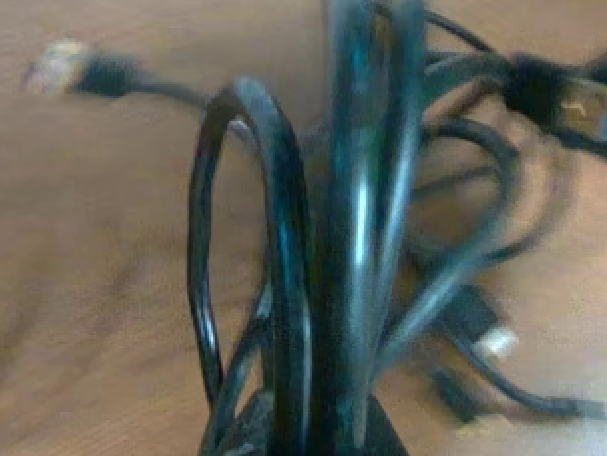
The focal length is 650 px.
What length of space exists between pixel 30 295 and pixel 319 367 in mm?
246

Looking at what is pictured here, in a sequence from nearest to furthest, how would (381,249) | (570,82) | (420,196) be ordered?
(381,249), (570,82), (420,196)

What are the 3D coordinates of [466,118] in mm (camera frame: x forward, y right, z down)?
(389, 100, -67)

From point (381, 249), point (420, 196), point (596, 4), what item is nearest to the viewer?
point (381, 249)

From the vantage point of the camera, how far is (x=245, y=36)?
39.4 centimetres

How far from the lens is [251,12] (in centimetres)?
40.6

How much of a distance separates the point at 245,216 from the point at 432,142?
0.407 ft

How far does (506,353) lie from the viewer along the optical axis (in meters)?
0.314

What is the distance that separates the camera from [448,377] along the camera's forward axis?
302 mm

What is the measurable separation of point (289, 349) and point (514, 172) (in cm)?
32.0

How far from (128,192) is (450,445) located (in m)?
0.192

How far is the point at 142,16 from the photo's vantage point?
38.8cm

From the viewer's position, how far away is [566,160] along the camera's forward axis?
38.9 centimetres

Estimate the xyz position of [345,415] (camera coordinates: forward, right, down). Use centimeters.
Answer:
(7.2, 0.5, 2.1)

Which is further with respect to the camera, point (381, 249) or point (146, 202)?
point (146, 202)

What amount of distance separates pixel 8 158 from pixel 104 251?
0.071 metres

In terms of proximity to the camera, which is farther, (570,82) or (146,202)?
(146,202)

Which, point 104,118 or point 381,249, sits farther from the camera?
point 104,118

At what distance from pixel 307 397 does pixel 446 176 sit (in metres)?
0.307

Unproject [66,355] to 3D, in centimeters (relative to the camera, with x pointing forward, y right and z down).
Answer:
(27.6, -9.9, 5.3)

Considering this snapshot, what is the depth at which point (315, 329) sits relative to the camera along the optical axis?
0.073 m

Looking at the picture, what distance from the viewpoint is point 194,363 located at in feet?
0.932

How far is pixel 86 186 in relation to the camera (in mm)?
320
